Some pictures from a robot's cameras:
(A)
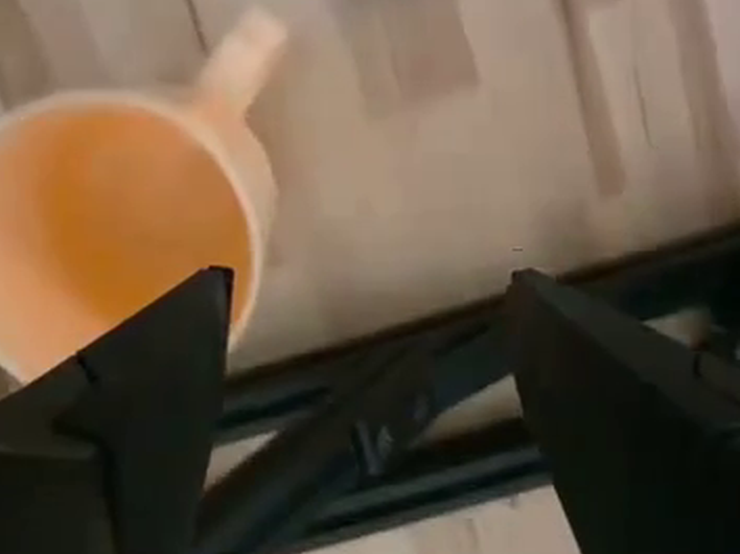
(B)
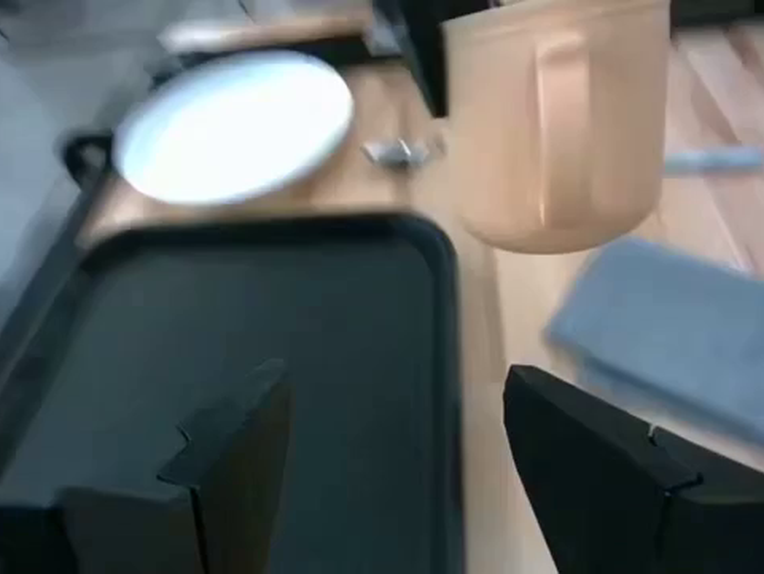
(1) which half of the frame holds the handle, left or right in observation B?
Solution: Right.
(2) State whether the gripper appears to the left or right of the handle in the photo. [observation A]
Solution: Right.
